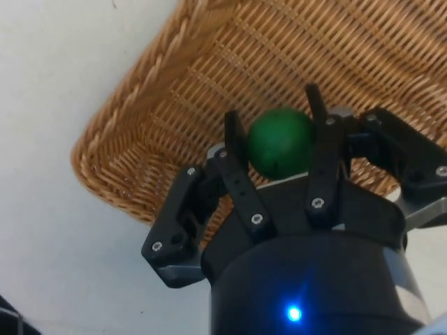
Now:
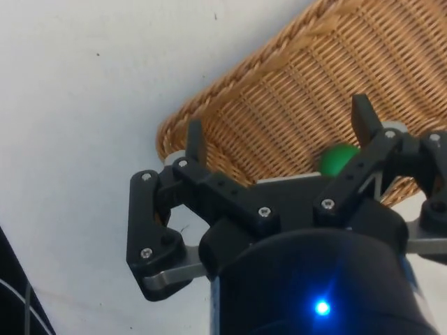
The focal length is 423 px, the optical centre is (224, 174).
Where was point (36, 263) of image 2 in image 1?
[24, 298]
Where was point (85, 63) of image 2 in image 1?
out of view
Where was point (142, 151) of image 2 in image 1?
hidden
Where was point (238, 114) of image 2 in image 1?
[176, 115]
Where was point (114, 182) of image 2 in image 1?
[69, 209]
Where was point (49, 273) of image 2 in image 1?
[40, 306]
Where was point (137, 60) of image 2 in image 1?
[41, 73]
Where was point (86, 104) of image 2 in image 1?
[7, 132]
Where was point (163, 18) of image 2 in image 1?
[51, 18]
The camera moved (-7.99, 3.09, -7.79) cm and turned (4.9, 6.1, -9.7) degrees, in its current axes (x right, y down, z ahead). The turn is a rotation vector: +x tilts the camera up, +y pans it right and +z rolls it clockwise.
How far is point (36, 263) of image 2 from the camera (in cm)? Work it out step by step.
Match in image 1: (24, 298)
Lens distortion: small
Without the rotation = (24, 298) rotated by (-4.9, -6.1, 9.7) degrees = (-64, 304)
Disparity in x = -64 − 36 = -100 px
Pixels from centre = -64 − 224 = -288 px
Depth = (focal length × move right − pixels from centre × move ahead) / disparity = (423 × (-7.99) − (-288) × (-7.79)) / (-100) = (-3379.77 − 2243.52) / (-100) = -5623.29 / (-100) = 56.2 cm
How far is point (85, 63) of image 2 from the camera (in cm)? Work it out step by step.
Match in image 1: out of view, so can't triangulate
Estimated depth ≈ 40.0 cm
